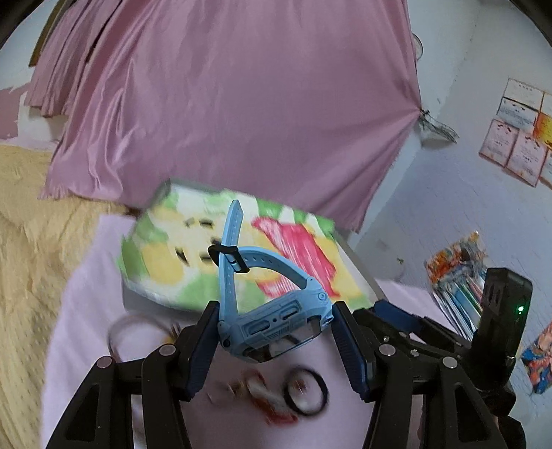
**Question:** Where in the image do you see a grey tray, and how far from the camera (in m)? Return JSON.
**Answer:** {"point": [163, 300], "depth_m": 0.158}

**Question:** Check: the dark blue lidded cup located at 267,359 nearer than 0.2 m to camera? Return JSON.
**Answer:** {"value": null}

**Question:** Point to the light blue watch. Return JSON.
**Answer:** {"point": [270, 315]}

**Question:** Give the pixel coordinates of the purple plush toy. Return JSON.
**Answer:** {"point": null}

